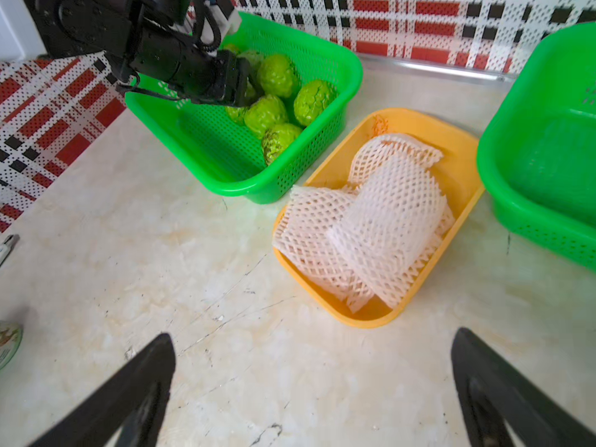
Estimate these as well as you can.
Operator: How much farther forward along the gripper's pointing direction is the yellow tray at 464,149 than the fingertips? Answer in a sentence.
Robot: To be level with the yellow tray at 464,149, the gripper must still advance 25.1 cm.
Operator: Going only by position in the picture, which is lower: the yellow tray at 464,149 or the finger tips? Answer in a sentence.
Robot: In the picture, the finger tips appear lower than the yellow tray at 464,149.
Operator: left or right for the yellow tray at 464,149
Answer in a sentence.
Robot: In this image, the yellow tray at 464,149 sits on the gripper's right.
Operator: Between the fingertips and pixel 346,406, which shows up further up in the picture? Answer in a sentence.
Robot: The fingertips are further up in the picture.
